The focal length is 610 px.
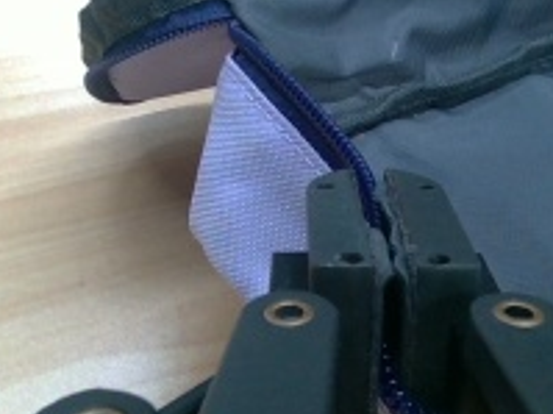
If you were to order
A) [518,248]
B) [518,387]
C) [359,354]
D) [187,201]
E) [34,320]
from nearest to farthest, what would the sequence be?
[518,387], [359,354], [518,248], [34,320], [187,201]

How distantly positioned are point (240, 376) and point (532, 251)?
131 mm

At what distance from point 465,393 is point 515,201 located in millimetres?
116

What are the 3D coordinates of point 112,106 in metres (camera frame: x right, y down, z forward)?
(-0.064, -0.039, 0.248)

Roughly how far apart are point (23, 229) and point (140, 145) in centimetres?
5.4

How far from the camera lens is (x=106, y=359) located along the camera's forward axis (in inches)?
7.41

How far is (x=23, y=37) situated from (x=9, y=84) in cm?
2.8

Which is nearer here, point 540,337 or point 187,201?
point 540,337

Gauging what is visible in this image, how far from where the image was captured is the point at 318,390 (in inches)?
2.41

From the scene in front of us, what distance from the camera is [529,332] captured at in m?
0.068

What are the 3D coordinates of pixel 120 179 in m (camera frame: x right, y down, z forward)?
(-0.056, -0.010, 0.228)

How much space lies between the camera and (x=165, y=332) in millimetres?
197

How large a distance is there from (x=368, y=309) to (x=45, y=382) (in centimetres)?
13.3

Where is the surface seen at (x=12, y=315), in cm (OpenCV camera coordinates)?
(-8.0, 3.4, 19.1)

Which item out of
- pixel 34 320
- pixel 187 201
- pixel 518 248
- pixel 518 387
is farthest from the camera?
pixel 187 201

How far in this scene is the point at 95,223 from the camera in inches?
8.48

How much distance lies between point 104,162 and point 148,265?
0.047 metres

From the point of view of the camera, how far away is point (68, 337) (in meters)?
0.190

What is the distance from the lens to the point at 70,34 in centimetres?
26.7

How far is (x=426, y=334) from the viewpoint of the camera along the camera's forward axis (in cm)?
8.2

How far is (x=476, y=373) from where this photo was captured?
0.231ft

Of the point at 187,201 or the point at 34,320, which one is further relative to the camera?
the point at 187,201

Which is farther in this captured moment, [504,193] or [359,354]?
[504,193]
